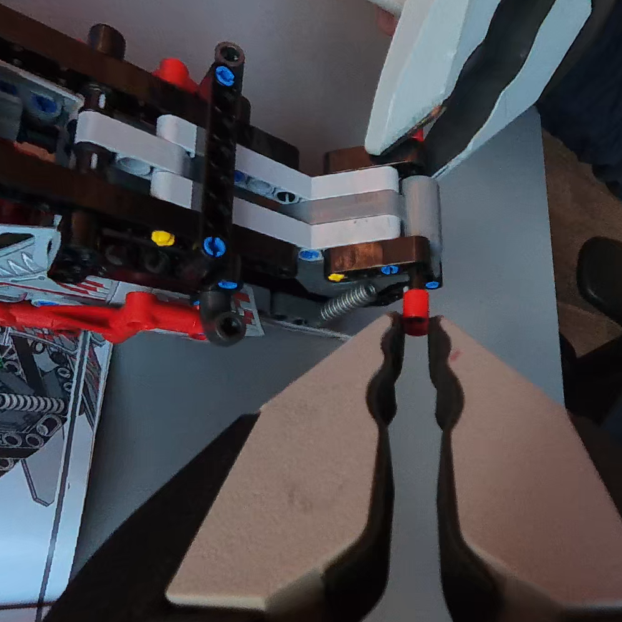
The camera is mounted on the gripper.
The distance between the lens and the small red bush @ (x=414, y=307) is 14.0 centimeters.
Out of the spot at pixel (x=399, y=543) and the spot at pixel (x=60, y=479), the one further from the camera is the spot at pixel (x=399, y=543).
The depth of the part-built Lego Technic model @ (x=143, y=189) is 13.9 centimeters.
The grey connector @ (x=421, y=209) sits 15.0 centimeters from the camera.
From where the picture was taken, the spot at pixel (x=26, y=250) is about 12.6 centimeters away.
